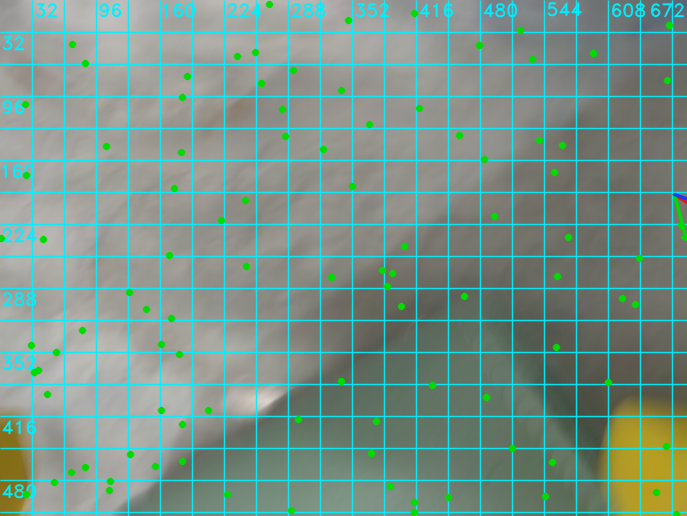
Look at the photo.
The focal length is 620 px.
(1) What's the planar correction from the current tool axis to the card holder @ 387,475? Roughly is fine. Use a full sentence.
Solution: To face the card holder @ 387,475 head-on, the hand should translate 1cm to the right and 2cm down.
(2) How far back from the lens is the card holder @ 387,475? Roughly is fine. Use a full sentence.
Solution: The depth of the card holder @ 387,475 is 11cm.
